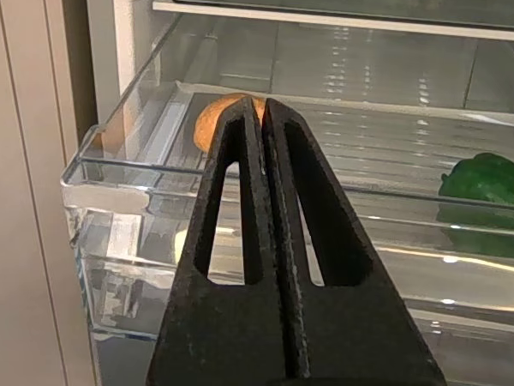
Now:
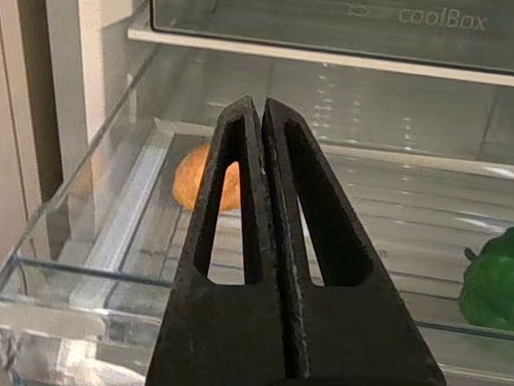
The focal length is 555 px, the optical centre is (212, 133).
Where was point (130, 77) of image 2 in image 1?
[154, 45]
